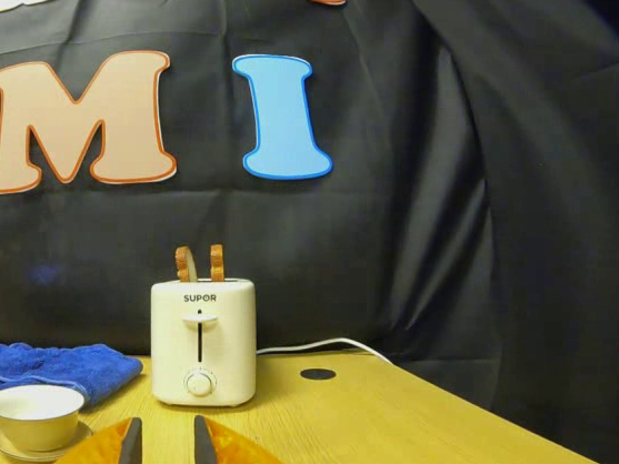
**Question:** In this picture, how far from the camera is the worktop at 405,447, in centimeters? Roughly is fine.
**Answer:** 28 centimeters

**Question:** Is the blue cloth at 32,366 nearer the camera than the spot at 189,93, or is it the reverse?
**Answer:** the blue cloth at 32,366

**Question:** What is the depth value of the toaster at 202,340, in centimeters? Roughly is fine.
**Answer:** 37 centimeters

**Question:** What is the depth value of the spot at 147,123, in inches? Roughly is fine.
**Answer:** 23 inches

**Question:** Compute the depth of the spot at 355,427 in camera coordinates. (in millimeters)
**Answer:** 329 millimeters

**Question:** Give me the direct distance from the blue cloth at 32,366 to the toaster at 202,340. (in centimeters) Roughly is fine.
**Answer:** 26 centimeters

